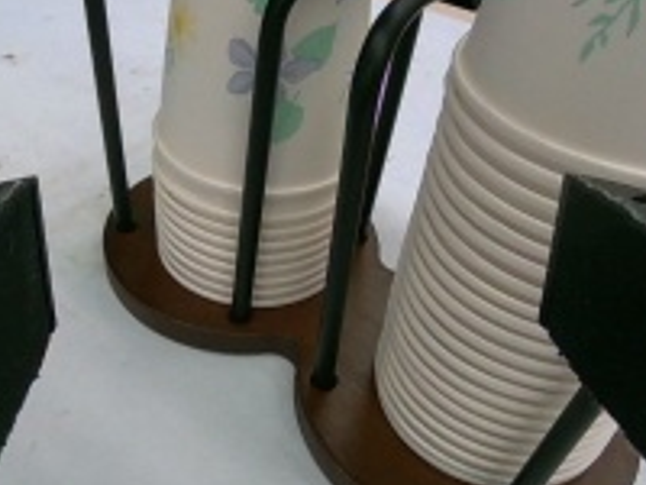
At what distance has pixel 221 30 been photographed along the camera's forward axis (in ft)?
0.624

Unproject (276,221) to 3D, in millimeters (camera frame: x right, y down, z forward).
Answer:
(-16, -7, 225)

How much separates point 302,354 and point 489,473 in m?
0.068

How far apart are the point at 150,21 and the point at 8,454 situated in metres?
0.326

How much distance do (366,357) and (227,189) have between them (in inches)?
2.79

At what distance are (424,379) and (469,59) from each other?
8.5cm

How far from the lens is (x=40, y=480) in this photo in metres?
0.193

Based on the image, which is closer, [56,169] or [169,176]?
[169,176]

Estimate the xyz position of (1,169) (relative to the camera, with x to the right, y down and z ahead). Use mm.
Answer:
(-146, -33, 305)

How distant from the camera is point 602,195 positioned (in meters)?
0.100

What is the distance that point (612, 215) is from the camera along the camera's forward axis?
0.097 meters

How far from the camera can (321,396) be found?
0.713 feet

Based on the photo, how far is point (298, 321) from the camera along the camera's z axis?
0.243 metres

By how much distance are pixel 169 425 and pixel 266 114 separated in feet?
0.327

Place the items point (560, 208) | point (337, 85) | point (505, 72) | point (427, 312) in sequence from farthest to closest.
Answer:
point (337, 85) → point (427, 312) → point (505, 72) → point (560, 208)

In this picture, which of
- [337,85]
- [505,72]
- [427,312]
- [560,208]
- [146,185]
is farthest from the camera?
[146,185]

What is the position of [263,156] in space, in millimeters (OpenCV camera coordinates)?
(-17, -24, 197)

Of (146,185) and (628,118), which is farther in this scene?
(146,185)

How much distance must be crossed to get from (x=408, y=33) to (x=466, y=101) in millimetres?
77

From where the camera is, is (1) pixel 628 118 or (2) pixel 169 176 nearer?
(1) pixel 628 118

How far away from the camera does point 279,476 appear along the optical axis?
8.09 inches

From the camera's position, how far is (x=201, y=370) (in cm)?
23.2

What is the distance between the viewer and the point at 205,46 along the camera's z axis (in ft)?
0.639
